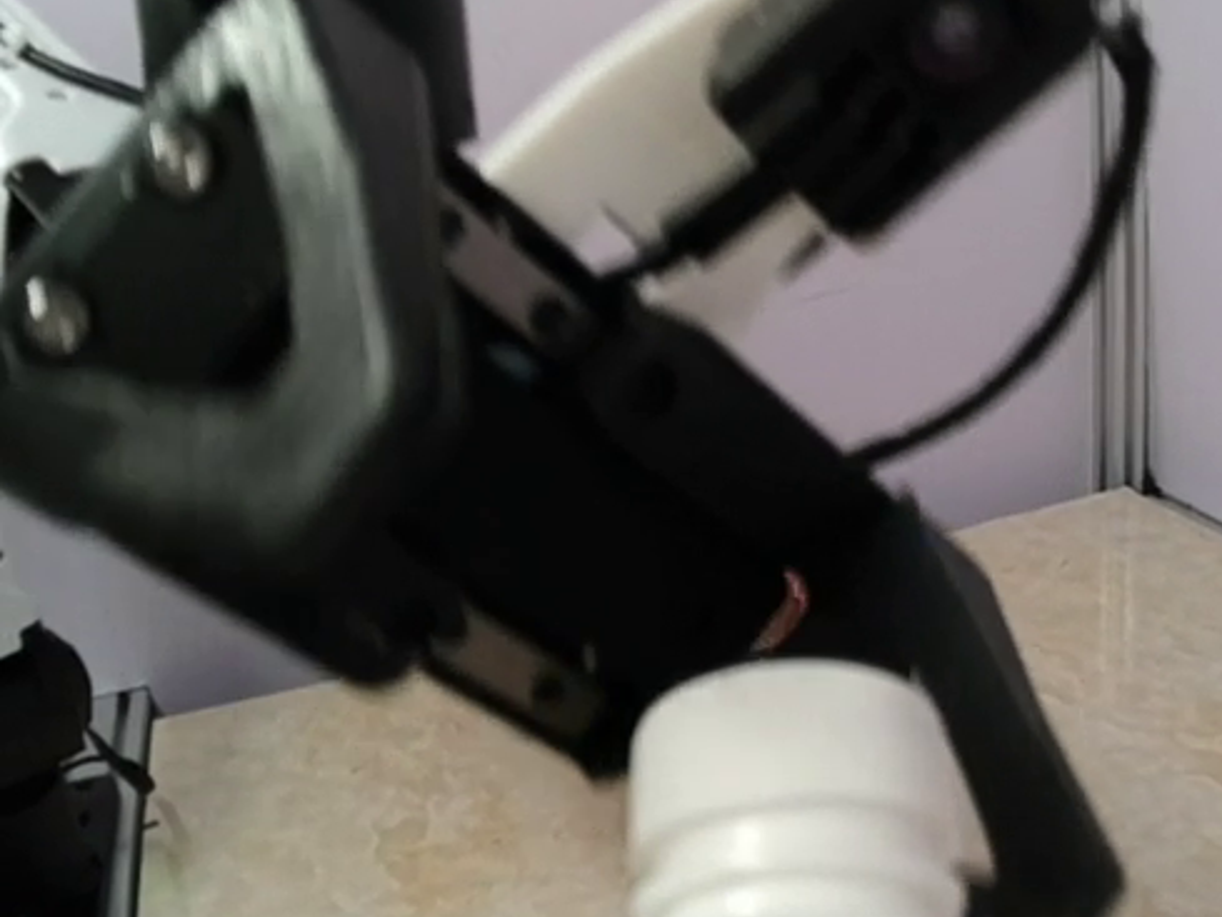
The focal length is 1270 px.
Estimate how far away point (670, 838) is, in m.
0.088
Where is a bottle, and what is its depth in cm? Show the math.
Position in the image: (795, 785)
Edges: (630, 823), (958, 823)
Span in the image = 958 - 630 = 328 px
Real span ≈ 2.4 cm
Distance from the camera = focal length × real span / span in the image = 1270 × 2.4 / 328 = 9.3 cm
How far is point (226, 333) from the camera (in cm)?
12.8
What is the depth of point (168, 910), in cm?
53.8
